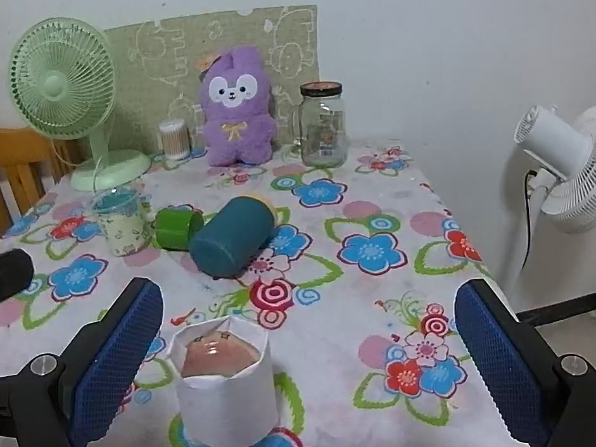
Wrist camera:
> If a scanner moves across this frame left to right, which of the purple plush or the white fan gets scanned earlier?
the purple plush
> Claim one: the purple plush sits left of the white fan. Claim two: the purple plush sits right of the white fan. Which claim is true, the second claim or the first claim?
the first claim
